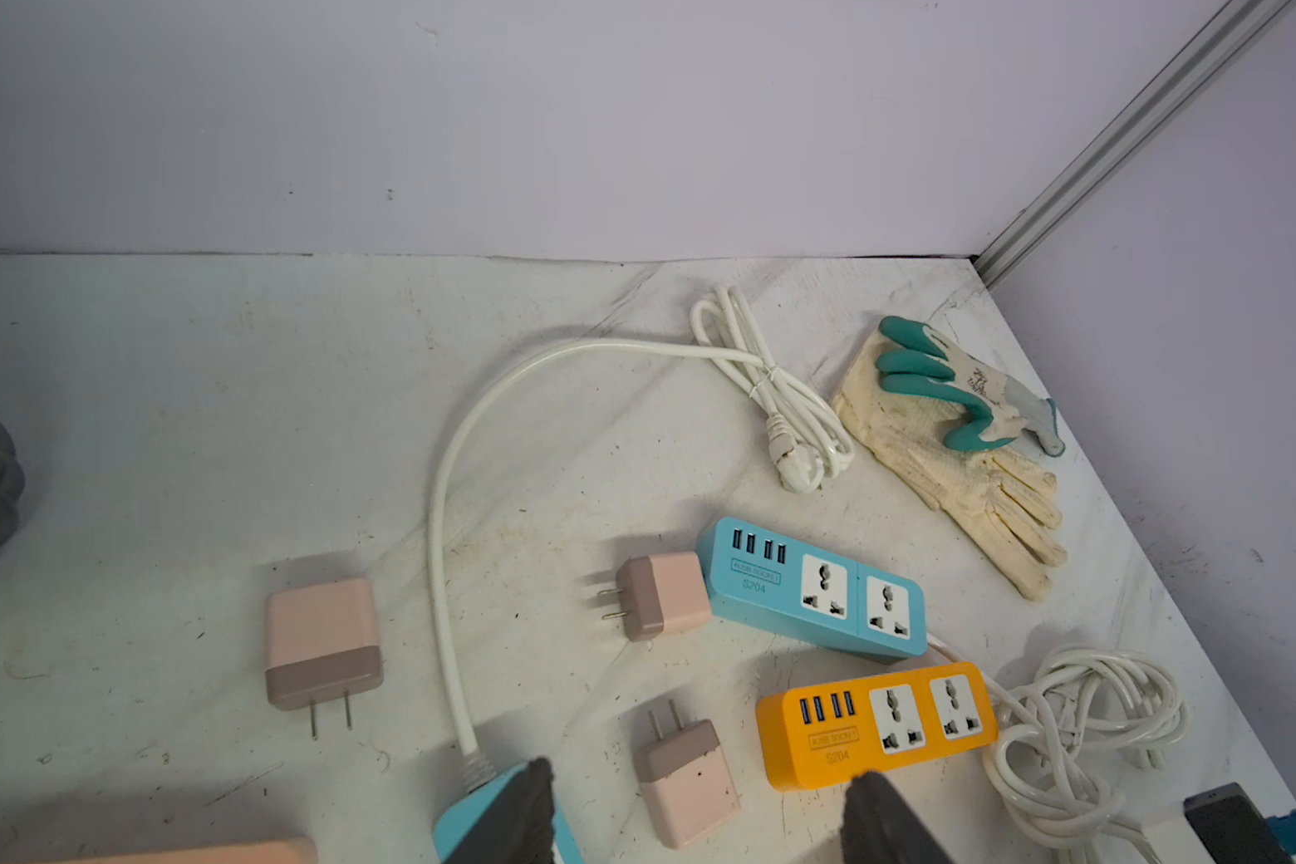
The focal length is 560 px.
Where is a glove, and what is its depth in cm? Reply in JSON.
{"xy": [989, 488], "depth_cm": 49.7}
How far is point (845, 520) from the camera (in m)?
0.43
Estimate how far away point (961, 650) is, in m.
0.42
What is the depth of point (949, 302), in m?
0.62
